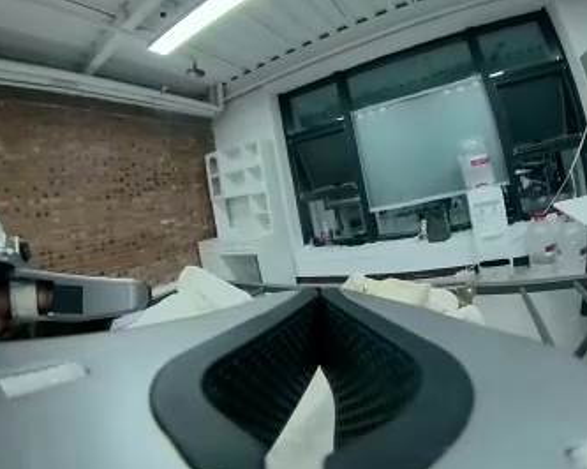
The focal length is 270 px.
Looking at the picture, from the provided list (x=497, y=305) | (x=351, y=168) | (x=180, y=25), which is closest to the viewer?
(x=497, y=305)

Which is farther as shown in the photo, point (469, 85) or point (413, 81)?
point (413, 81)

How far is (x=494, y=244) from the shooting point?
1.971m

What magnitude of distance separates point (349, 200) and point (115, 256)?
2.753m

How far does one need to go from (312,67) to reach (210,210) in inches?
93.89

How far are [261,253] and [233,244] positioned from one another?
0.361 metres

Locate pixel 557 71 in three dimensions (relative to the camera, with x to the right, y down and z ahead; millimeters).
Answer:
(2753, -1499, 1589)

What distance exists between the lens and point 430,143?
2583mm

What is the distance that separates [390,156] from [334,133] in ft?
2.613

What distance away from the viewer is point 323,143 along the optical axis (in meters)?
3.287

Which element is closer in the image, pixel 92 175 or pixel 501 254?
pixel 501 254

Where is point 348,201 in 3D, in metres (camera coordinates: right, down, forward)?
(0.693, -0.402, 3.326)

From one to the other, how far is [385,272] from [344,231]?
0.832 metres

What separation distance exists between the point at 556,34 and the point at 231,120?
4.258 m

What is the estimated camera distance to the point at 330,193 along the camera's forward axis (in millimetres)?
3382

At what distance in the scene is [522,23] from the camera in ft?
5.372

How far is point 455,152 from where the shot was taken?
8.092 feet

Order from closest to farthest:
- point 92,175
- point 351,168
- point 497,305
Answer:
1. point 497,305
2. point 92,175
3. point 351,168

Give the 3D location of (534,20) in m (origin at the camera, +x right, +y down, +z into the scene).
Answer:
(2.659, -2.166, 1.544)

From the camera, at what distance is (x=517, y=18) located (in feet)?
5.383

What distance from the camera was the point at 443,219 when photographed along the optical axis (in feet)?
8.156

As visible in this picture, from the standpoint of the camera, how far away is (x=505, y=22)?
68.17 inches

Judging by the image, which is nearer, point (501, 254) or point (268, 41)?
point (501, 254)
